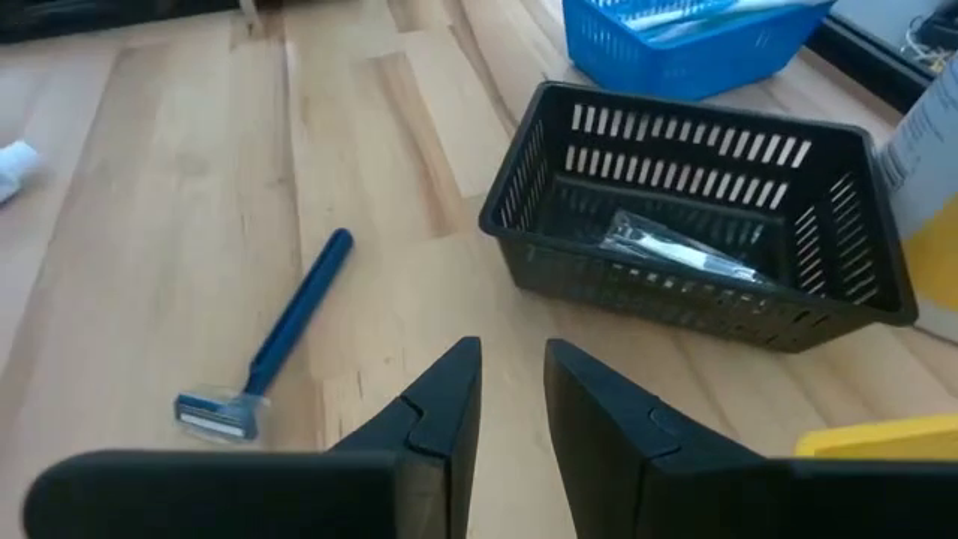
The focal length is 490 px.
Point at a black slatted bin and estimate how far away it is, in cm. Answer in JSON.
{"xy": [756, 181], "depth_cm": 25.1}
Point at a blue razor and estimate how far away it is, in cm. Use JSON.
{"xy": [214, 412], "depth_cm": 19.1}
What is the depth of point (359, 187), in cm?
28.9
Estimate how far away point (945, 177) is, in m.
0.186
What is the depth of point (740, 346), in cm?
21.6
